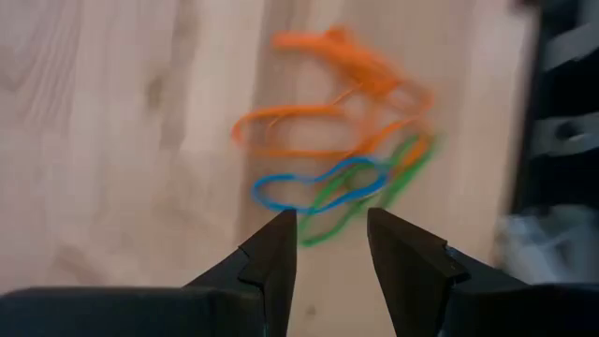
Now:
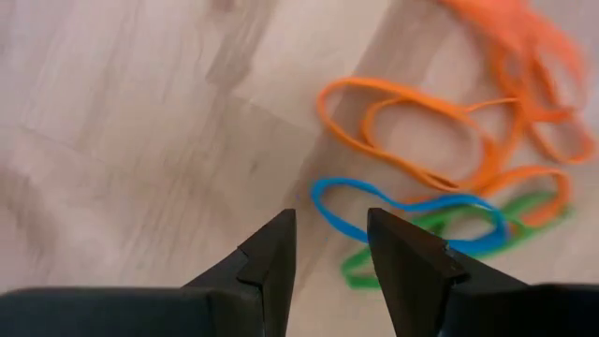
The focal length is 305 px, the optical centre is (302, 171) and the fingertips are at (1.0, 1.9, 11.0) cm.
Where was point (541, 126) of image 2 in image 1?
[390, 93]
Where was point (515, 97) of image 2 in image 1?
[363, 83]
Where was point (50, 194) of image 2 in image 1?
[90, 251]
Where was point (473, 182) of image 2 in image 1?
[357, 146]
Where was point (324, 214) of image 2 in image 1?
[266, 204]
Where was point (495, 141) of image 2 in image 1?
[363, 115]
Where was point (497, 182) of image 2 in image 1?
[375, 140]
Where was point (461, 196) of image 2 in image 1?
[351, 158]
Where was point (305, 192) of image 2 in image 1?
[249, 194]
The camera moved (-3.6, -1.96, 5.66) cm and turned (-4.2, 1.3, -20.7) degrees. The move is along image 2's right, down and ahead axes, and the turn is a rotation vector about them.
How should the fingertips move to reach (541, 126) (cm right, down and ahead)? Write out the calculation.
Match in image 1: (390, 93)
Lens distortion: small
With the camera's turn undone = (390, 93) rotated by (4.2, -1.3, 20.7) degrees = (410, 105)
Parallax in x = 410 - 541 = -131 px
Pixels from centre = 410 - 302 = 108 px
Depth = (focal length × move right - pixels from centre × move ahead) / parallax = (305 × (-3.6) - 108 × 5.66) / (-131) = (-1098 - 611.28) / (-131) = -1709.28 / (-131) = 13.0 cm
Right of the camera ≈ 10.4 cm
Down from the camera ≈ -1.9 cm
From the fingertips = (right, down, depth) - fingertips = (10.4, -1.9, 13.0) - (1.0, 1.9, 11.0) = (9.4, -3.8, 2.0) cm
Would the fingertips close on that exact spot? no
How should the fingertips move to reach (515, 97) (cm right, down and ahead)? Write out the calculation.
Match in image 1: (363, 83)
Lens distortion: small
With the camera's turn undone = (363, 83) rotated by (4.2, -1.3, 20.7) degrees = (389, 86)
Parallax in x = 389 - 515 = -126 px
Pixels from centre = 389 - 302 = 87 px
Depth = (focal length × move right - pixels from centre × move ahead) / parallax = (305 × (-3.6) - 87 × 5.66) / (-126) = (-1098 - 492.42) / (-126) = -1590.42 / (-126) = 12.6 cm
Right of the camera = (x - centre x) × depth / focal length = (515 - 302) × 12.6 / 305 = 8.8 cm
Down from the camera = (y - centre y) × depth / focal length = (97 - 171) × 12.6 / 305 = -3.1 cm
From the fingertips = (right, down, depth) - fingertips = (8.8, -3.1, 12.6) - (1.0, 1.9, 11.0) = (7.8, -5.0, 1.6) cm
Would the fingertips close on that exact spot? no
